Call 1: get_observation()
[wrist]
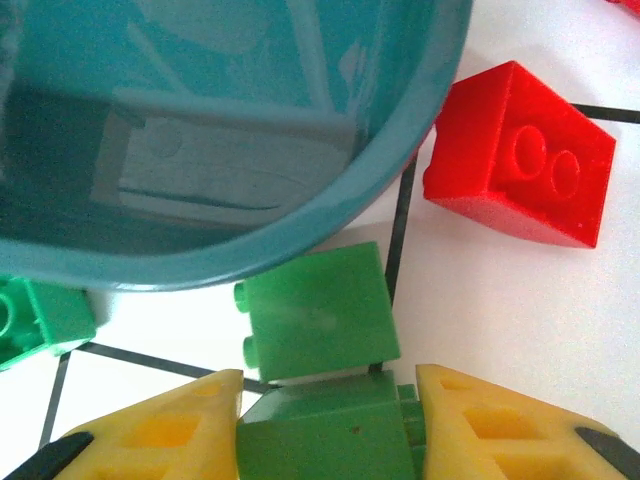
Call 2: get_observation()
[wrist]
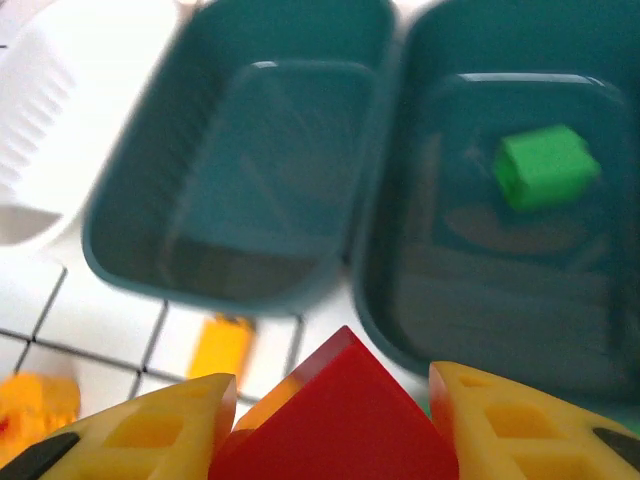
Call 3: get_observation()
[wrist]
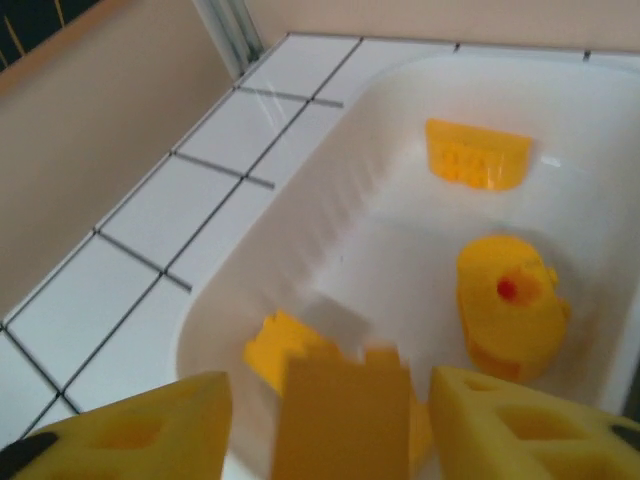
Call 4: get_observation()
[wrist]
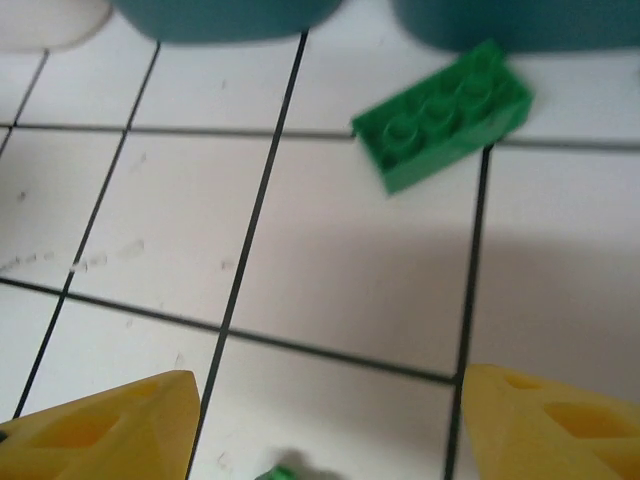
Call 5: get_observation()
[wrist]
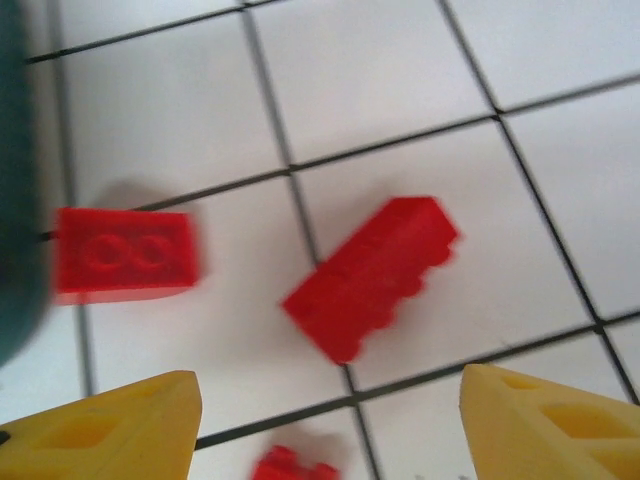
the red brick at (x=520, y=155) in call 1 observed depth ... 4 in
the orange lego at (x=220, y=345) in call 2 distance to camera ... 9 in
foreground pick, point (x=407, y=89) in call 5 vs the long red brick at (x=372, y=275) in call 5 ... the long red brick at (x=372, y=275) in call 5
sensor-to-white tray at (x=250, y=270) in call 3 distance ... 8 in
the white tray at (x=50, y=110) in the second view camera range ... 15 in
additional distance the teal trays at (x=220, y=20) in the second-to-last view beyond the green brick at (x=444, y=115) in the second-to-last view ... 2 in
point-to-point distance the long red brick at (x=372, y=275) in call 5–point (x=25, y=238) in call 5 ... 6 in
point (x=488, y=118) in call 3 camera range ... 9 in
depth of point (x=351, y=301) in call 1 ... 4 in
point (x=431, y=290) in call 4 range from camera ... 6 in
